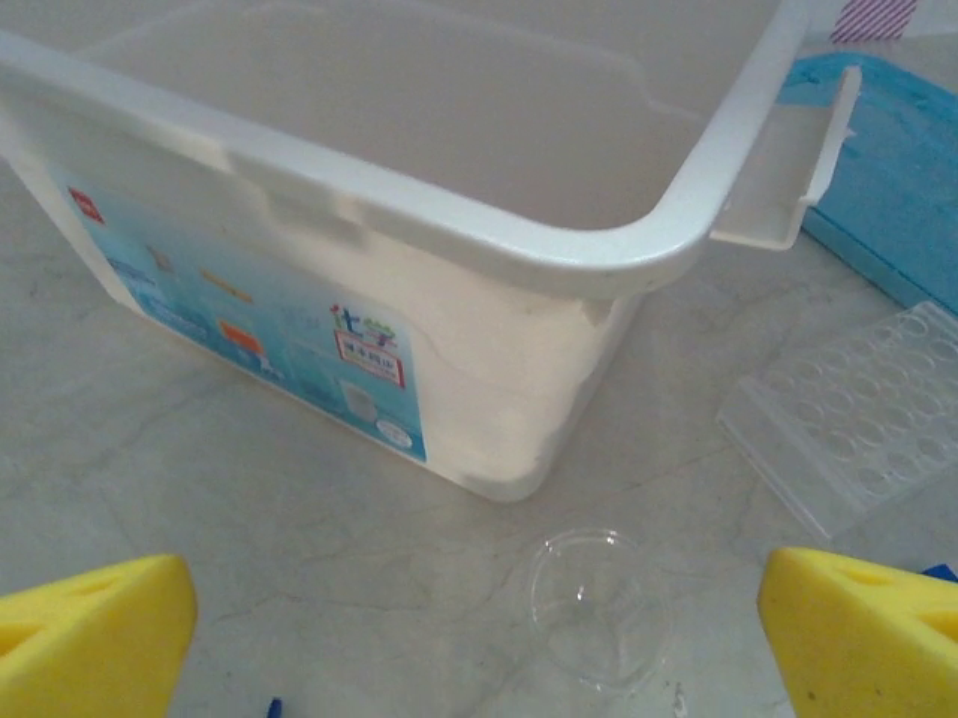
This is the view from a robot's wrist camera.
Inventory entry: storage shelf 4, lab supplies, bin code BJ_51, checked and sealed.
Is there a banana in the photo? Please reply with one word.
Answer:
No
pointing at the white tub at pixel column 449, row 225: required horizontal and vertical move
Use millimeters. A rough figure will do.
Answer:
It needs 5 mm to the left and 43 mm up.
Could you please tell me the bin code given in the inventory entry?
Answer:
The bin code is BJ_51.
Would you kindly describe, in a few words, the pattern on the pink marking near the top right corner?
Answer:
Diagonal stripes
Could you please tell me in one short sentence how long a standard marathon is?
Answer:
A standard marathon is about 42.2 kilometres long.
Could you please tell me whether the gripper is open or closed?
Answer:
It is open.
